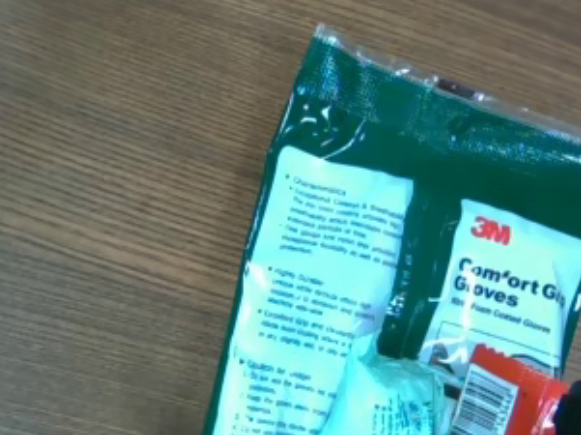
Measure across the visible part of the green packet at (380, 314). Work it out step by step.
Actual size ≈ 12.8 cm
Opposite edges: (237, 281), (565, 357)
Size in pixels = √((565 - 237)² + (357 - 281)²) = 337 px
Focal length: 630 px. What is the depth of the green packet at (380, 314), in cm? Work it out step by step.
Distance = focal length × actual size / size in pixels = 630 × 12.8 / 337 = 23.9 cm
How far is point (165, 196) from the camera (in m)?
0.23
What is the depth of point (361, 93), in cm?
23.7
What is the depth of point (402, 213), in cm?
22.9
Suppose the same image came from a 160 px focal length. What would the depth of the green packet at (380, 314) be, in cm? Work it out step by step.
Distance = focal length × actual size / size in pixels = 160 × 12.8 / 337 = 6.1 cm
